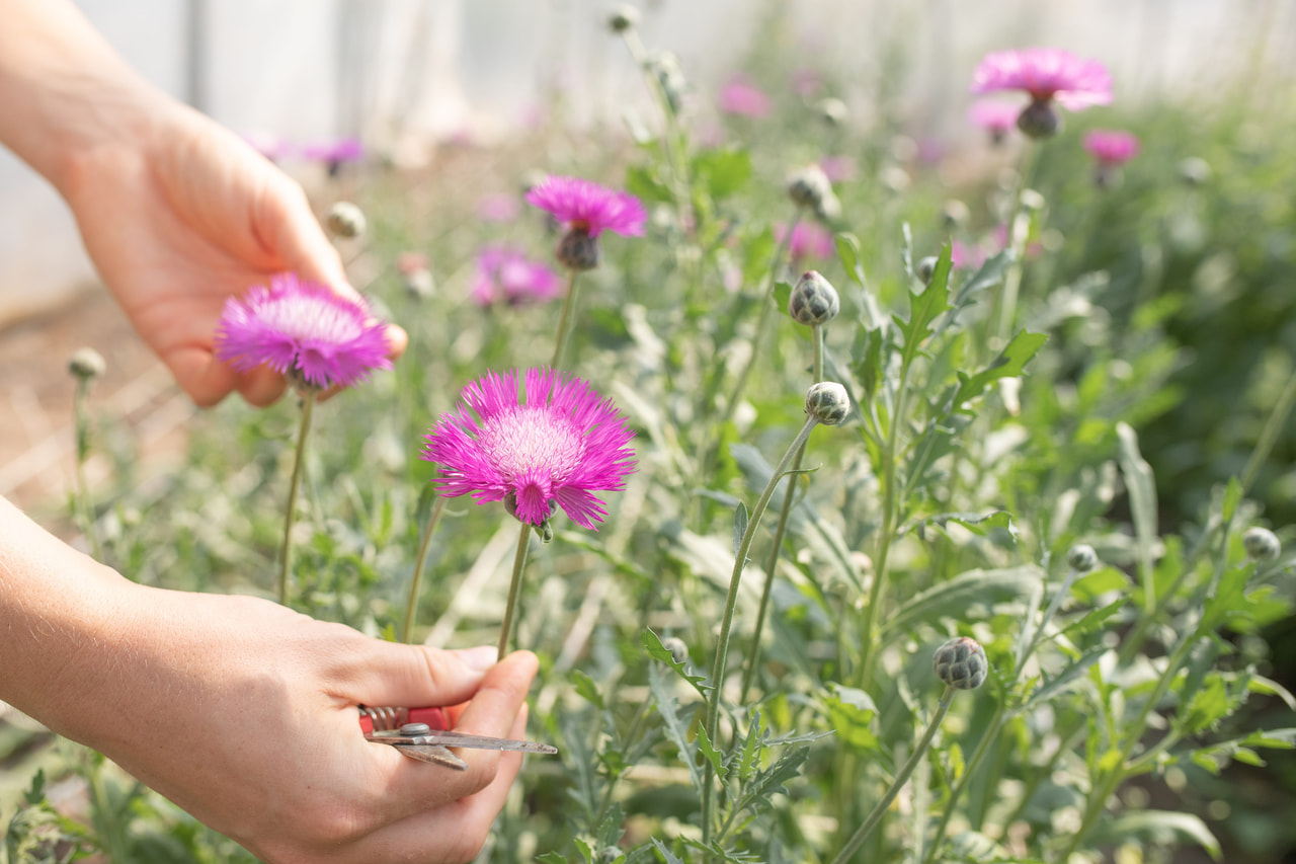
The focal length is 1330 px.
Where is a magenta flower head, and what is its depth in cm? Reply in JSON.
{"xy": [535, 447], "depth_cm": 35.5}
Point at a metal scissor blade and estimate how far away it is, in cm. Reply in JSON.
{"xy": [461, 740], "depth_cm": 34.5}
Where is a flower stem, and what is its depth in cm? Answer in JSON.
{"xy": [730, 623], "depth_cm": 34.4}
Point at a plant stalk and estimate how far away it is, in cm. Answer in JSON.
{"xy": [292, 497], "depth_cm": 43.3}
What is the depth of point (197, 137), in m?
0.502
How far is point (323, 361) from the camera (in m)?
0.423
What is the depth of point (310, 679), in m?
0.335
